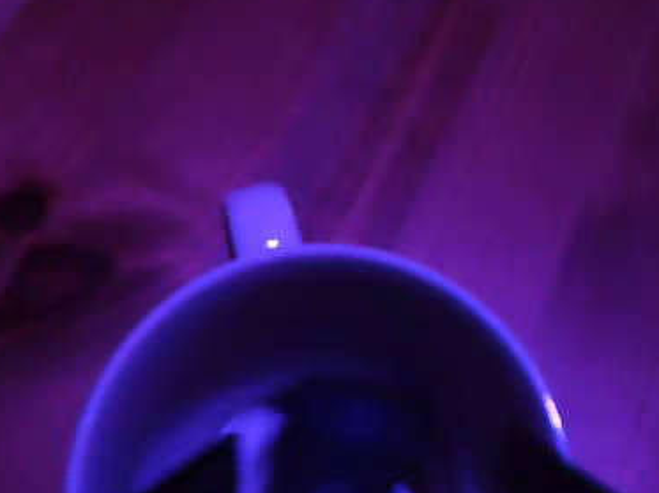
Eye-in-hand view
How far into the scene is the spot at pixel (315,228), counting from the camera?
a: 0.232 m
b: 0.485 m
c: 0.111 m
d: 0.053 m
a
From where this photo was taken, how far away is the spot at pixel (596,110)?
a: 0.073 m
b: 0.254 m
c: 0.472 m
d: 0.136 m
b
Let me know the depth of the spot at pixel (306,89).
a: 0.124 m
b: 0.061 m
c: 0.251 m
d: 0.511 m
c
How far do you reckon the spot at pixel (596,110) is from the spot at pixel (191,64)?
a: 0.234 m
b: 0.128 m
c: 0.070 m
b
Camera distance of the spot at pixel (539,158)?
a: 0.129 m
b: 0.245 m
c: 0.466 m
b
